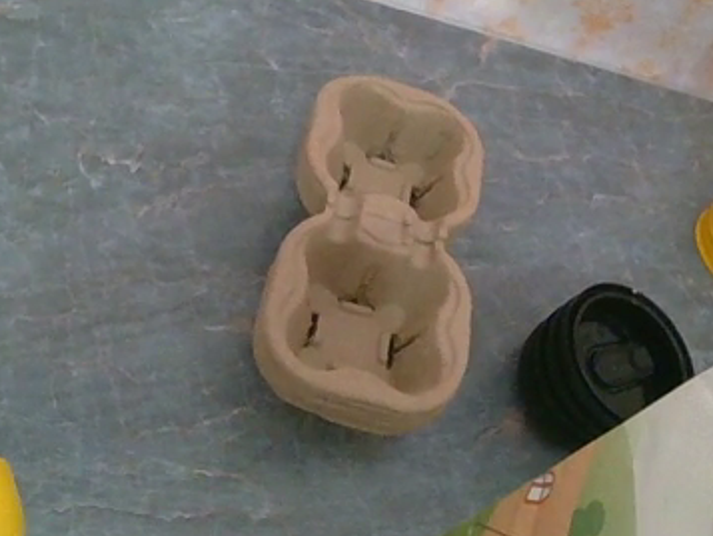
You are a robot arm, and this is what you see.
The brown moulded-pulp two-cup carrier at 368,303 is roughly 0.096 m across.
